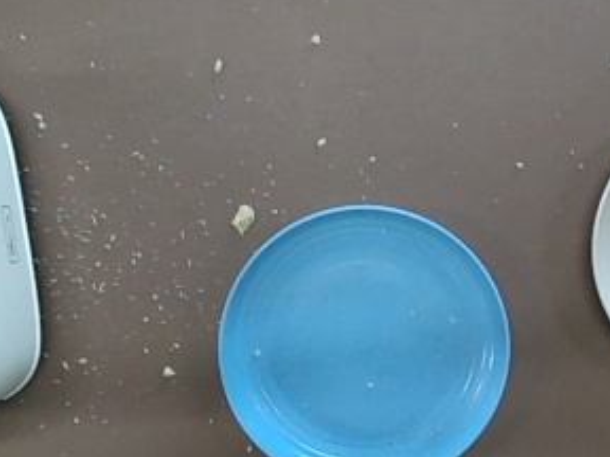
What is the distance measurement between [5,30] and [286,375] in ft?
1.002

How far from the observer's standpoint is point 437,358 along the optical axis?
0.564 meters

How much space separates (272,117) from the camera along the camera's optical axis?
56.7 centimetres

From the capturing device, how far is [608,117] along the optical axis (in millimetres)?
554

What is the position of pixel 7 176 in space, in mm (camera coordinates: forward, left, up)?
(550, 196, 34)

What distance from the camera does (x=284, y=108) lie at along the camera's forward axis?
0.566 metres

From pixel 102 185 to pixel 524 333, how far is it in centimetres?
31.1

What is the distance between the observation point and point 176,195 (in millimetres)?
574

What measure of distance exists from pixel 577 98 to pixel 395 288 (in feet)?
0.588

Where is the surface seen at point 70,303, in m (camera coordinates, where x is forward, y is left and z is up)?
(0.583, 0.165, -0.054)

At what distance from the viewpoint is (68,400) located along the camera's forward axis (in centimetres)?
58.8

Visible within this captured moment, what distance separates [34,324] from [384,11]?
31.8 centimetres

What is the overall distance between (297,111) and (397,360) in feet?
0.609

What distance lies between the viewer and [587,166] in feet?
1.827

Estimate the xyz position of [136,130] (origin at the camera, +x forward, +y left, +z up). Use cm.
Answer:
(57.2, 11.5, 6.7)

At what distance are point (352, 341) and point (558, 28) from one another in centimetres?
25.5

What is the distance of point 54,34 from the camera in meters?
0.570

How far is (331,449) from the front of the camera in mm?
572
